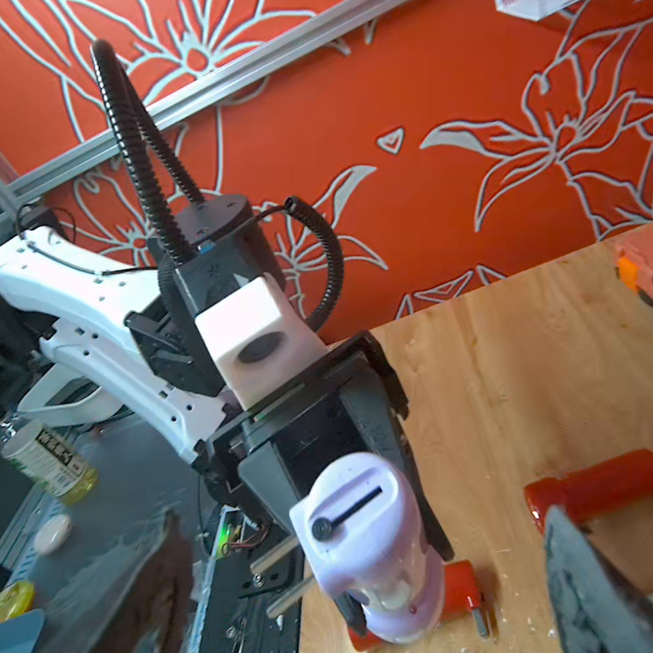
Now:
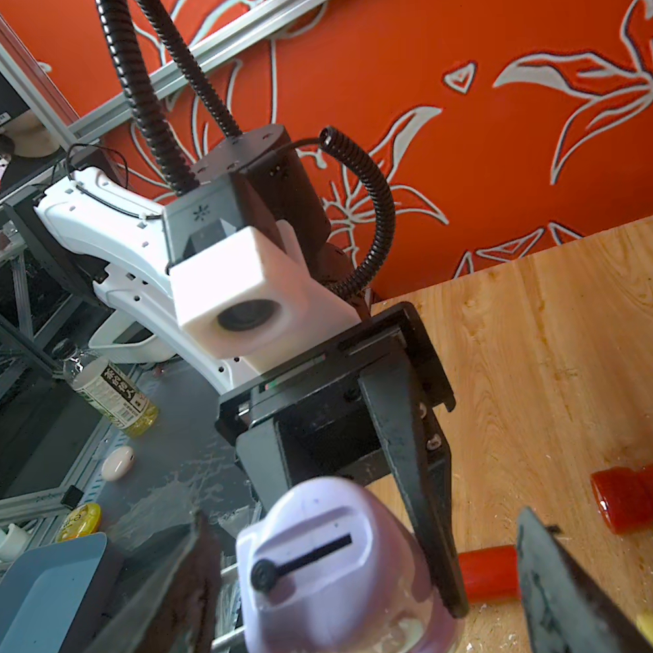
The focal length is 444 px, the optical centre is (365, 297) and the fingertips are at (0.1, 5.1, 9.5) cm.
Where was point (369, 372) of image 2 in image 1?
[347, 387]
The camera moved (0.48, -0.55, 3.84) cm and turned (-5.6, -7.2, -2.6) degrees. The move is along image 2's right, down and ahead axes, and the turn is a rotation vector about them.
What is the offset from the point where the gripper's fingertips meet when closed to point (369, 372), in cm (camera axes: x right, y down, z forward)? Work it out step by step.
Same point in image 1: (347, 387)
Lens distortion: small, but non-square pixels can throw off triangulation
Estimated depth ≈ 18.3 cm
Right of the camera ≈ 0.2 cm
Down from the camera ≈ 2.9 cm
From the fingertips = (right, down, depth) − fingertips = (0.2, 2.9, 18.3) − (0.1, 5.1, 9.5) = (0.1, -2.2, 8.8) cm
Between the fingers? no
